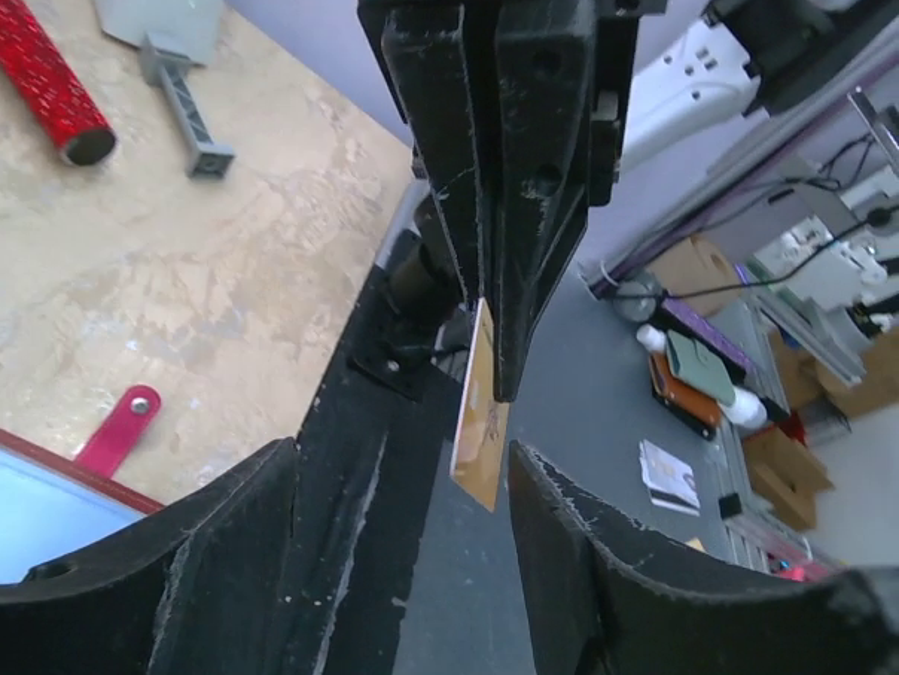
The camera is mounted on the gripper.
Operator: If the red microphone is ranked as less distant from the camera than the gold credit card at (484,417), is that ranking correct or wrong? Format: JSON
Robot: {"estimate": "wrong"}
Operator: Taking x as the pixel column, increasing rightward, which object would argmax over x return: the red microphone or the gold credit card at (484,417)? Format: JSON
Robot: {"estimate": "the gold credit card"}
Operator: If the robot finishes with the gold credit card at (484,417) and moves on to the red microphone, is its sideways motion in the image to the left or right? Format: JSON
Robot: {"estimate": "left"}
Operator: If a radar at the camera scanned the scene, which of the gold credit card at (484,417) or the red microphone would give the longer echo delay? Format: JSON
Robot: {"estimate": "the red microphone"}
